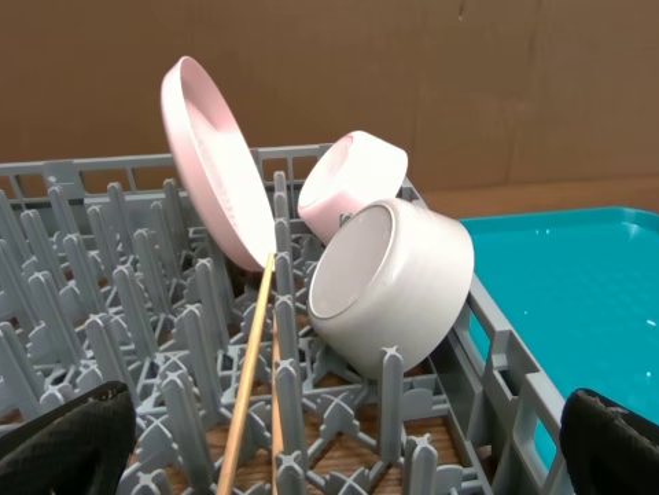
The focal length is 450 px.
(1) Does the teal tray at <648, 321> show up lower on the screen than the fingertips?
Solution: no
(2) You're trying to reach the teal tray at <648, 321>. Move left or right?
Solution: right
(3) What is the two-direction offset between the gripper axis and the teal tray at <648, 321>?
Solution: right by 25.3 centimeters and down by 14.8 centimeters
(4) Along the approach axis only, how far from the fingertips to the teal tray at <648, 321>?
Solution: roughly 24.0 centimeters
